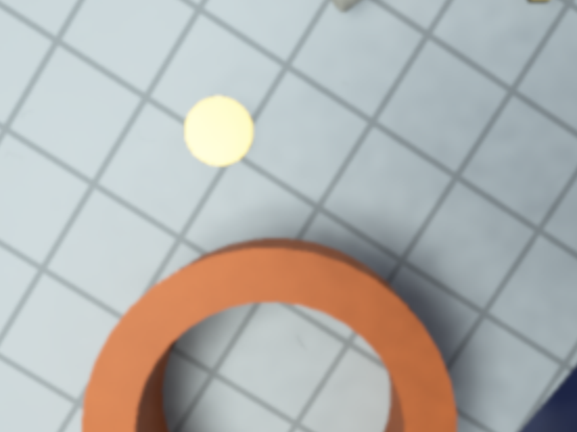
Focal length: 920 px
1. Point <327, 380> is how far from the camera? Tell me briefly.
The depth is 11.9 inches.
2. Please report the distance between the lens and the coin near <218, 130>. Tell me briefly.
The coin near <218, 130> sits about 11.8 inches away.
3. Tell me the distance from the camera to point <433, 374>. Tell me briefly.
It's 10.0 inches away.
4. Report the point-to-point distance between the coin near <218, 130> and point <103, 355>. Tell me briefly.
I get 3.3 inches.
5. How far back from the lens is point <277, 13>? Tell me briefly.
It's about 11.8 inches away.
6. Which of point <170, 136> and point <103, 355> is the camera farther from? Tell me briefly.
It would be point <170, 136>.
7. Checking: how far is point <224, 115> from my camera right now? Tell me briefly.
11.8 inches, roughly.
8. How far off is point <170, 136> from point <327, 380>? Tell me briefly.
Estimated: 3.7 inches.
